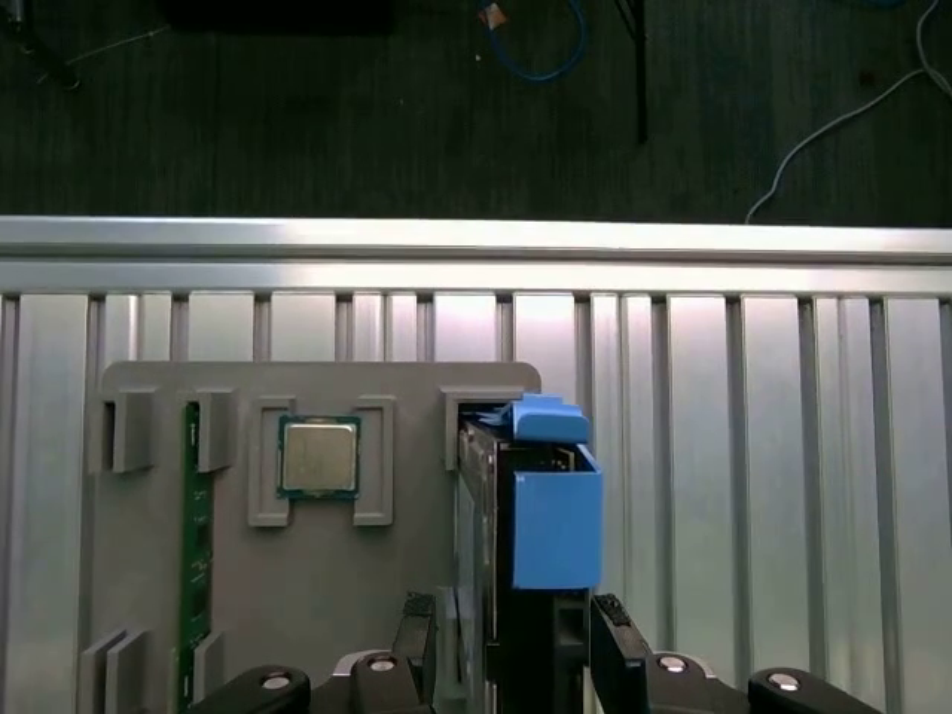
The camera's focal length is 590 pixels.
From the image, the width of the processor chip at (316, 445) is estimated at 3.5 cm.
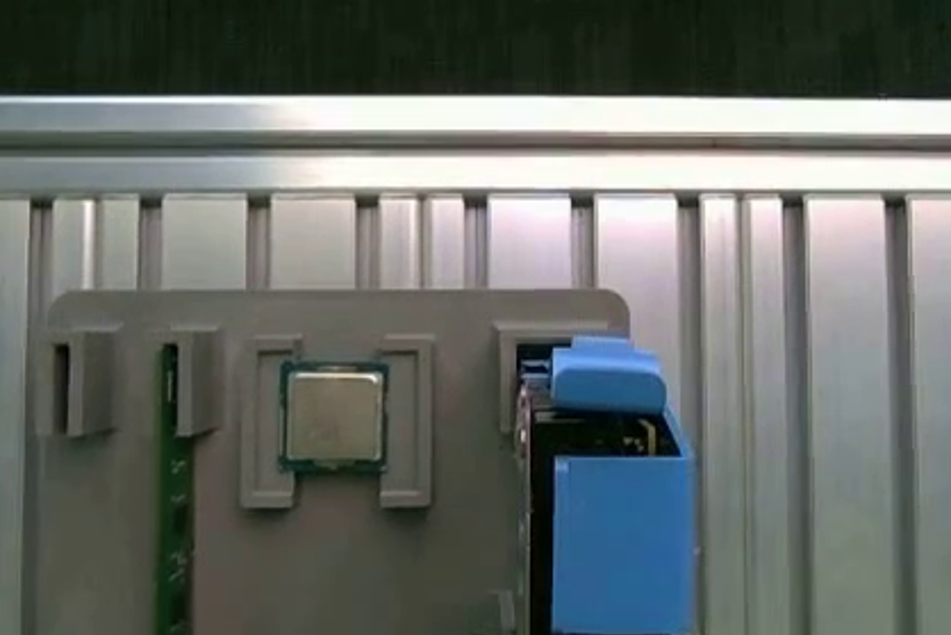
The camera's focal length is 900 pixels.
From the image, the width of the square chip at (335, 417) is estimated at 3.5 cm.
